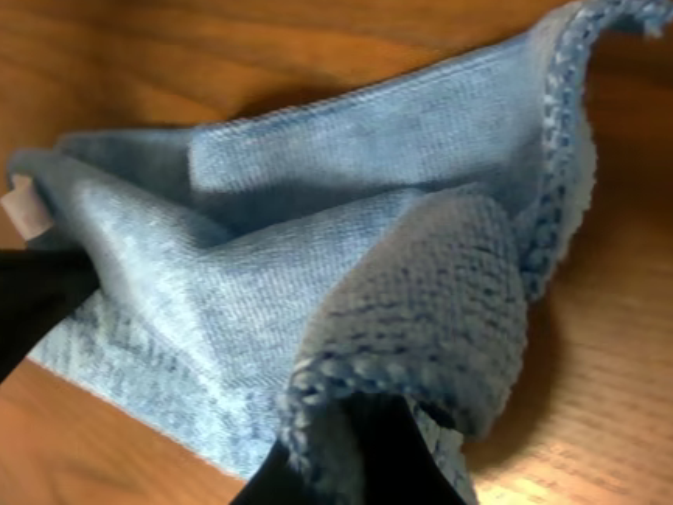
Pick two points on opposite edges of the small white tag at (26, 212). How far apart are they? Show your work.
True span ≈ 2.1 cm
Edges: (14, 187), (37, 235)
Apparent span = √((37 - 14)² + (235 - 187)²) = 53 px
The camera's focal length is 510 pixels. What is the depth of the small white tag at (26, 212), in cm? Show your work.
Depth = focal length · true span / apparent span = 510 · 2.1 / 53 = 20.2 cm
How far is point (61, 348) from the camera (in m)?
0.23
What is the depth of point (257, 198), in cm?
16.6
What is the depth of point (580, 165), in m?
0.11
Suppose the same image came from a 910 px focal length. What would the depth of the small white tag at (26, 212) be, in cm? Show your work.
Depth = focal length · true span / apparent span = 910 · 2.1 / 53 = 36.1 cm
